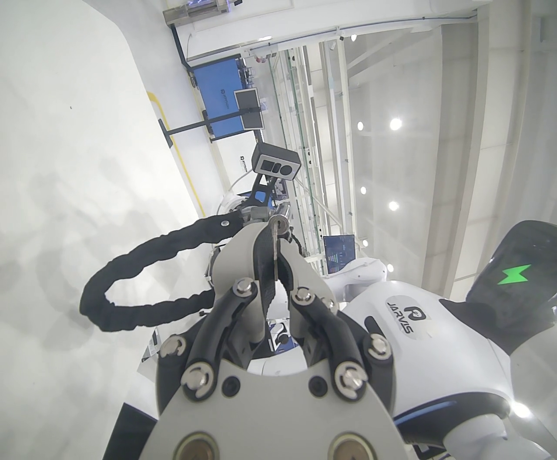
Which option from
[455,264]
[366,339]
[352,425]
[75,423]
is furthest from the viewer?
[455,264]

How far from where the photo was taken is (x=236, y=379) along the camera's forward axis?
0.06 m

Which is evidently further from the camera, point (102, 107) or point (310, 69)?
point (310, 69)

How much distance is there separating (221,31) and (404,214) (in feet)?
15.45

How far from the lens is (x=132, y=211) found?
395 mm

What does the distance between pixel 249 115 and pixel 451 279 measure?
4569 mm

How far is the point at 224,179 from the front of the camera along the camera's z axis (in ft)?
14.12

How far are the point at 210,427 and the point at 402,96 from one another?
4959 millimetres

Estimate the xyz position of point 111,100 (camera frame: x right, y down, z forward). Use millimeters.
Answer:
(-327, -275, 396)

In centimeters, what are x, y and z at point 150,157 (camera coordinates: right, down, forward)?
(-30.8, -20.0, 50.9)

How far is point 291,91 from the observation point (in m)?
4.53

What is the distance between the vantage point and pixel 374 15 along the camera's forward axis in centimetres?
292.4

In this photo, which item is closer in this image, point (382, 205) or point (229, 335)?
point (229, 335)

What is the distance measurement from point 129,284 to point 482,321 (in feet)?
2.14

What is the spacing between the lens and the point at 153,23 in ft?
8.49

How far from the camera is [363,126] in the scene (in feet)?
14.80

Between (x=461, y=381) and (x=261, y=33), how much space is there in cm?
445.5

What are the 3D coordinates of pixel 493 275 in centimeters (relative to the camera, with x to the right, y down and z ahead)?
(44.2, 7.7, 38.8)

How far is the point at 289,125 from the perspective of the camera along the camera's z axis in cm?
489.6

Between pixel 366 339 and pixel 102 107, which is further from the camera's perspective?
pixel 102 107

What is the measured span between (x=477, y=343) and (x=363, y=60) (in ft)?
17.74

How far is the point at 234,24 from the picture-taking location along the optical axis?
121.53 inches

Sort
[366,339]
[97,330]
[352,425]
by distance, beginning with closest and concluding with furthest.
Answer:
1. [352,425]
2. [366,339]
3. [97,330]
